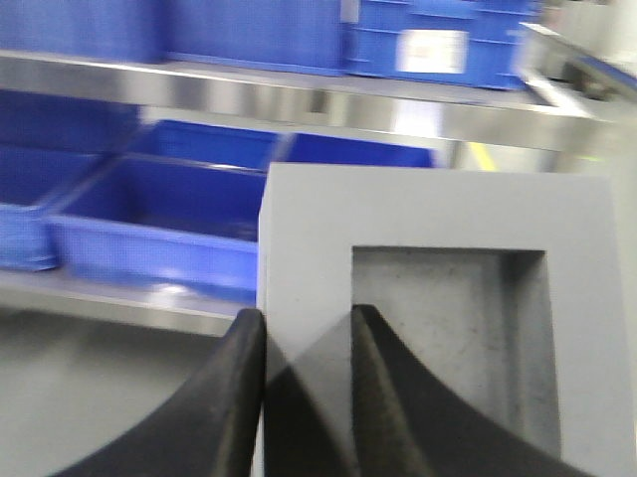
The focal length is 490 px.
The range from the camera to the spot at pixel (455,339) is 13.2 cm.
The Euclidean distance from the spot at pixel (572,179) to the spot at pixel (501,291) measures 3.5 cm.
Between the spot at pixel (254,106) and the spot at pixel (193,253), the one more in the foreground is the spot at pixel (254,106).
